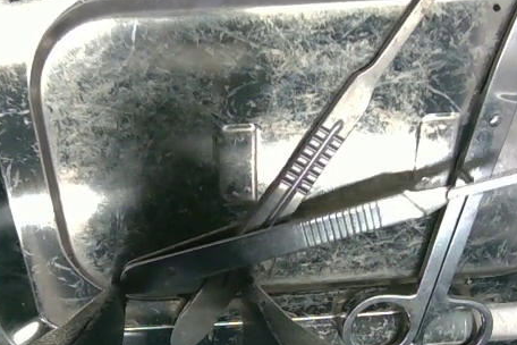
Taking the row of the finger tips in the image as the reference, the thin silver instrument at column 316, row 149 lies above it.
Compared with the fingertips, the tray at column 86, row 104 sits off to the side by 1.0 in to the left.
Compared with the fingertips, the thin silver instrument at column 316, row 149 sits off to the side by 1.6 in to the right.
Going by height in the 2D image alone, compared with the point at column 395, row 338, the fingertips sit higher.
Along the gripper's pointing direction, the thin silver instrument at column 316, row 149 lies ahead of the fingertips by 0.8 in.
